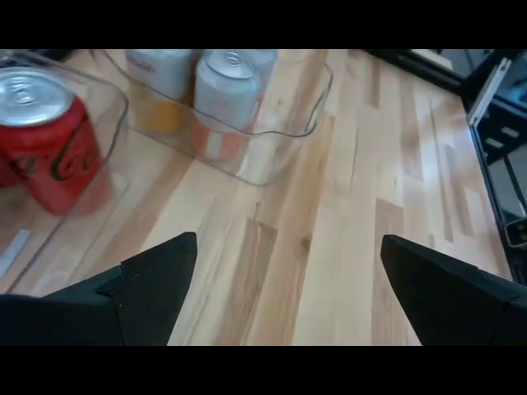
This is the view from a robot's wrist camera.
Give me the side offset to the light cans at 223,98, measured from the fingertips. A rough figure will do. 0.05m to the left.
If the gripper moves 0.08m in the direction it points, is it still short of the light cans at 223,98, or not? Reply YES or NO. YES.
